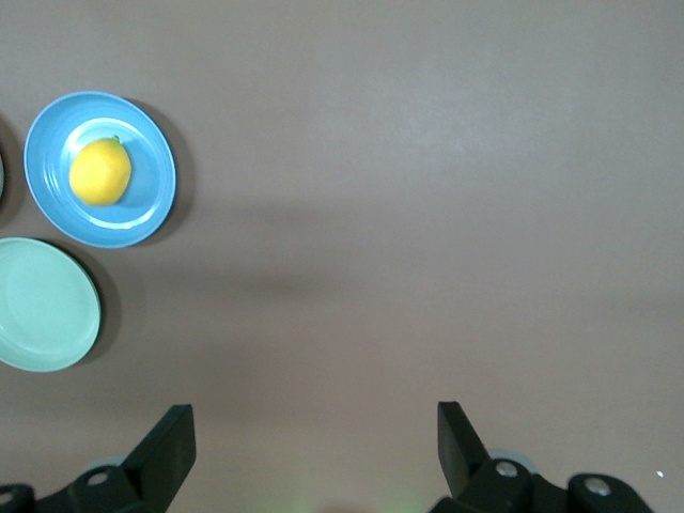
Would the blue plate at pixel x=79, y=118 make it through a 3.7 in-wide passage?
no
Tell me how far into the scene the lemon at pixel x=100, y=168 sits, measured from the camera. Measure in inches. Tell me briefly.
Somewhere near 19.6 in.
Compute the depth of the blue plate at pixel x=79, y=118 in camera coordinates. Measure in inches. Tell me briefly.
It's about 20.9 in away.
